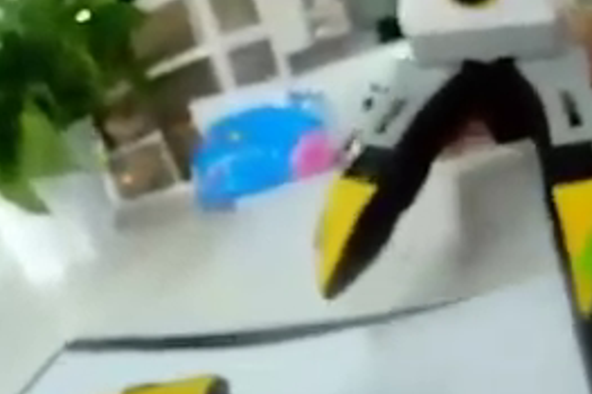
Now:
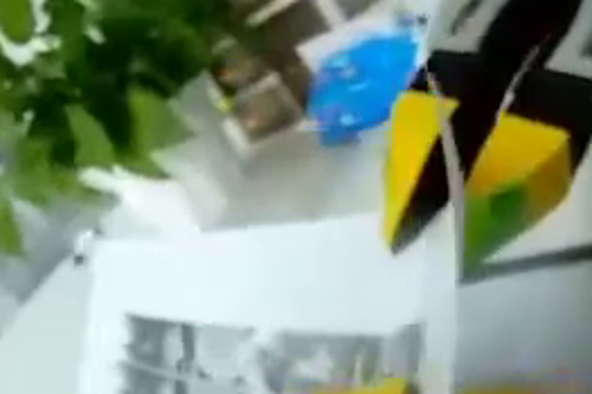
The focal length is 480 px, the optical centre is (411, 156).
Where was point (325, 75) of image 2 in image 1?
[212, 138]
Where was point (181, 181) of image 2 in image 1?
[55, 220]
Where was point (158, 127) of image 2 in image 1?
[46, 154]
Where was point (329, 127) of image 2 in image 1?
[210, 191]
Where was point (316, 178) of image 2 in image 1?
[192, 241]
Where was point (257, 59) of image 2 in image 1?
[146, 114]
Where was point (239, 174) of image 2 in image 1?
[111, 228]
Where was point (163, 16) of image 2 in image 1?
[69, 43]
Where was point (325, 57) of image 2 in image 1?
[214, 119]
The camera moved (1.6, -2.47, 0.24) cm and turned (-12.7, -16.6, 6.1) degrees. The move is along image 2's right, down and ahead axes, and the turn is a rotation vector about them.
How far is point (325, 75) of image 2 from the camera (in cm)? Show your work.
In image 1: (212, 138)
Lens distortion: too large to triangulate
Depth ≈ 43.2 cm
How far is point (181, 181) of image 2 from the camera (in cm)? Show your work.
In image 1: (55, 220)
Lens distortion: too large to triangulate
Depth ≈ 44.8 cm
